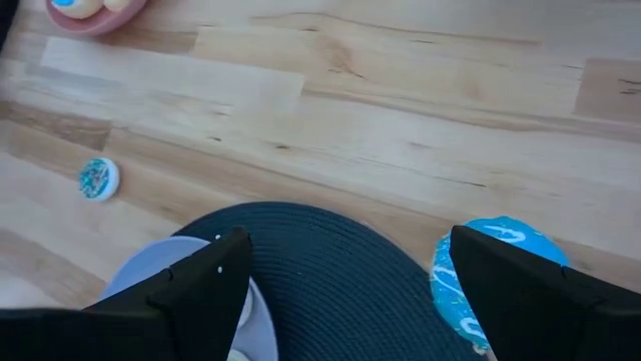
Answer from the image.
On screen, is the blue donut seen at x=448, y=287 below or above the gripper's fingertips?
below
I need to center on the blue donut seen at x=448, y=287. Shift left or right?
right
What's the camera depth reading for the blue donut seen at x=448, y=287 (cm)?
20.7
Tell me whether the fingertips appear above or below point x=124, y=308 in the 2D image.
above
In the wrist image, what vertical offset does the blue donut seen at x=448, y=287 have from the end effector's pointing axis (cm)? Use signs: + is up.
-8.0
